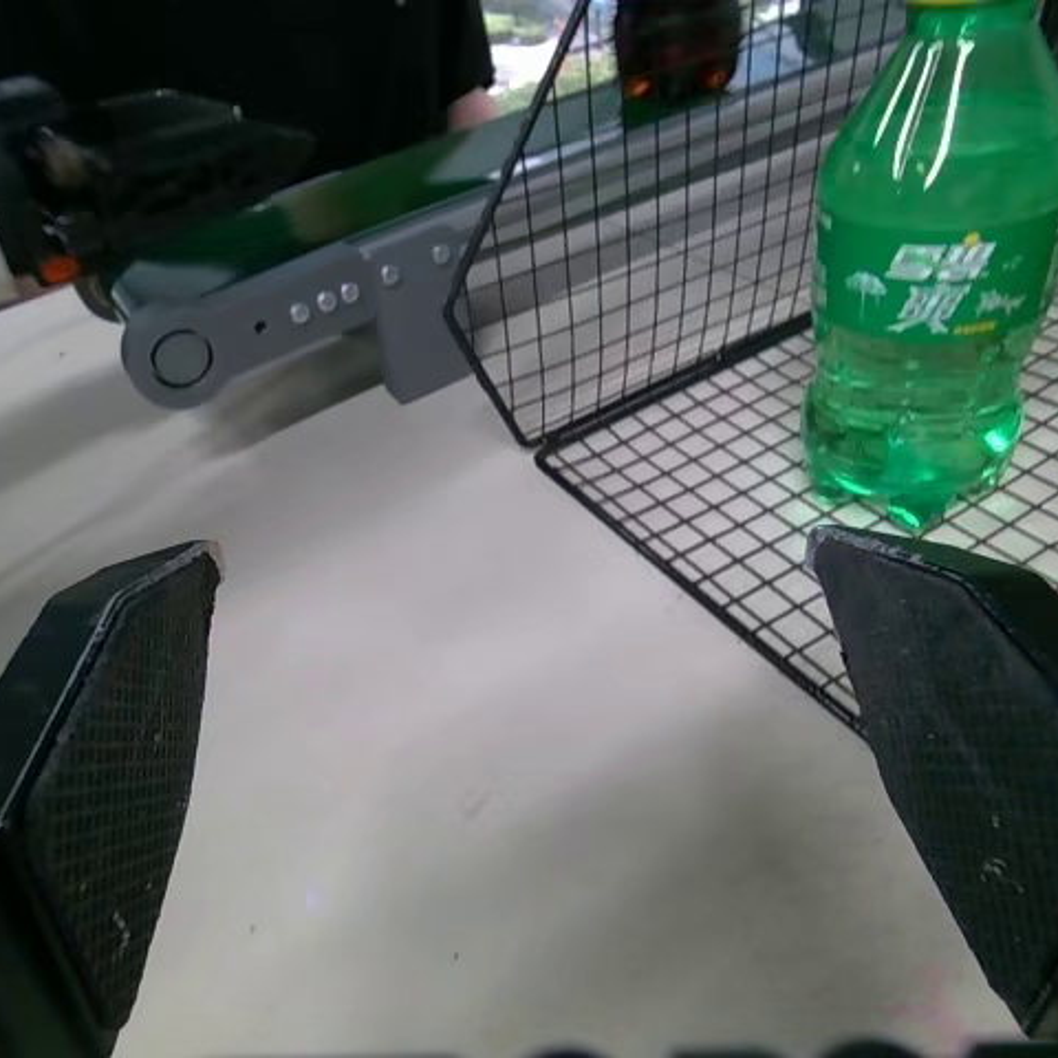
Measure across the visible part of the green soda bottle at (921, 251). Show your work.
Actual size ~ 6.0 cm
Opposite edges: (814, 223), (1055, 287)
Size in the image = sqrt((1055 - 814)**2 + (287 - 223)**2) = 249 px
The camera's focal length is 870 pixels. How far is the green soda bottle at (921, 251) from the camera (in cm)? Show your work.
Distance = focal length * actual size / size in the image = 870 * 6.0 / 249 = 21.0 cm
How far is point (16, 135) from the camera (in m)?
0.261
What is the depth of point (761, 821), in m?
0.202
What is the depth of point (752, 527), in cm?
27.7
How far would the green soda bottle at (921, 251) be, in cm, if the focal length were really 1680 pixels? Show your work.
Distance = focal length * actual size / size in the image = 1680 * 6.0 / 249 = 40.5 cm
